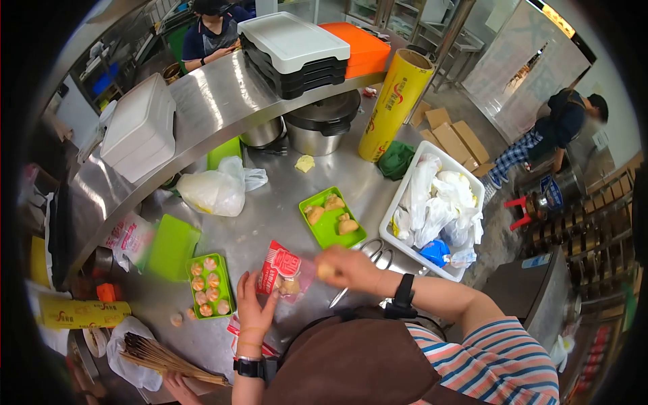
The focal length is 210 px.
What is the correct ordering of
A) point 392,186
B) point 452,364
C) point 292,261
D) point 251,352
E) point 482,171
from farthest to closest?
point 482,171 → point 392,186 → point 292,261 → point 251,352 → point 452,364

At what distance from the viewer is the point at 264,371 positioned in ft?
0.96

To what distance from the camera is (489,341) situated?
0.568ft

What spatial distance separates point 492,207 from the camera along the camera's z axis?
1715mm

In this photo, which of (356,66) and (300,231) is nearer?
(356,66)

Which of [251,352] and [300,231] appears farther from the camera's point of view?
[300,231]

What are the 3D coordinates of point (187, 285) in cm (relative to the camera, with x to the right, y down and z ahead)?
(-39.9, 19.4, 44.1)

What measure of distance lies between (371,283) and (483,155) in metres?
1.95

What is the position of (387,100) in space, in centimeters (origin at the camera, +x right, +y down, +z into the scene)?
(12.0, -25.7, 40.7)

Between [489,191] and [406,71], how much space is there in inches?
82.99

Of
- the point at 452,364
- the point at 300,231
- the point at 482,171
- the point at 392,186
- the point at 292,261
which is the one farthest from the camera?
the point at 482,171

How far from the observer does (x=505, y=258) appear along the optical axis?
152.2cm

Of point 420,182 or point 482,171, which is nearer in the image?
point 420,182

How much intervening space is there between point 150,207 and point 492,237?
2.48m

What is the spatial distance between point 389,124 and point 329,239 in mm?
331

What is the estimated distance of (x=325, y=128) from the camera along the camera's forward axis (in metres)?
0.46

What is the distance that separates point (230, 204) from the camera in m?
0.47

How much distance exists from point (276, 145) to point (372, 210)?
0.37 metres

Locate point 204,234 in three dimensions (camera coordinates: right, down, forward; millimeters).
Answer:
(-372, 59, 514)

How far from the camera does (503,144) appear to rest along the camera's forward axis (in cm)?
202.4

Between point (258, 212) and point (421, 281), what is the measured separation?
0.45m

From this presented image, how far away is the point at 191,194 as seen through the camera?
1.462ft

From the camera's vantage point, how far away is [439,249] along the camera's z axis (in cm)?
48.2
